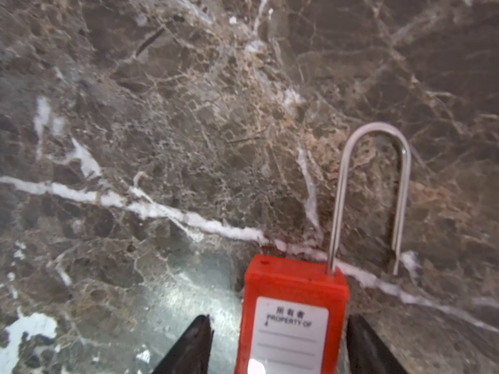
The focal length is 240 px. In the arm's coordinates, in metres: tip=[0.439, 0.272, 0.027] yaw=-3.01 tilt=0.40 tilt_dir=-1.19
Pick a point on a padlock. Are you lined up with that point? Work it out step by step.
Padlock: at (297, 293)
Where the gripper would land: (274, 329)
Error right in the picture: about 0.009 m
Error up in the picture: about 0.015 m
Picture right, in the arm's axes = (cos(yaw), sin(yaw)) = (cos(-3.01), sin(-3.01)) = (-0.991, -0.131)
Picture up, in the arm's axes = (-sin(yaw), cos(yaw)) = (0.131, -0.991)
Move = error right * picture right + error up * picture up = 0.009 * (-0.991, -0.131) + 0.015 * (0.131, -0.991) = (-0.007, -0.016) m
Goal = tip + move = (0.439, 0.272) + (-0.007, -0.016) = (0.432, 0.256) m
Distance to move = sqrt((-0.007)^2 + (-0.016)^2) = 0.017 m
Lined up (within 0.02 m)? 0.017 < 0.02, so yes
